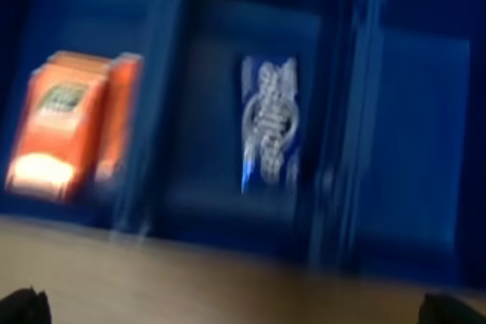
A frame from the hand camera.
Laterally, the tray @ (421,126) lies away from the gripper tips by 11.3 centimetres right.
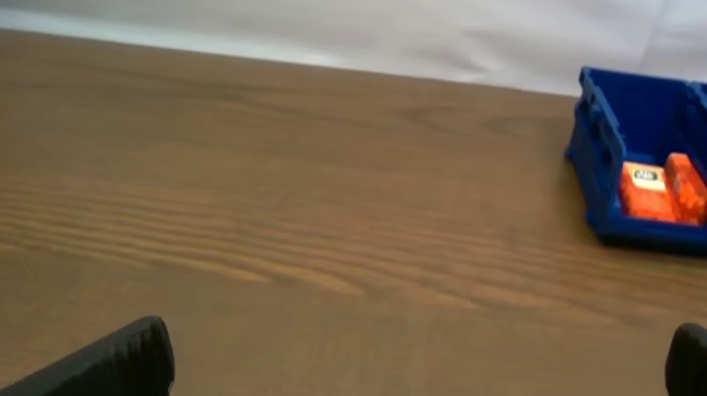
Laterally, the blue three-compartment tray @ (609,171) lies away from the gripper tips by 12.8 centimetres right.
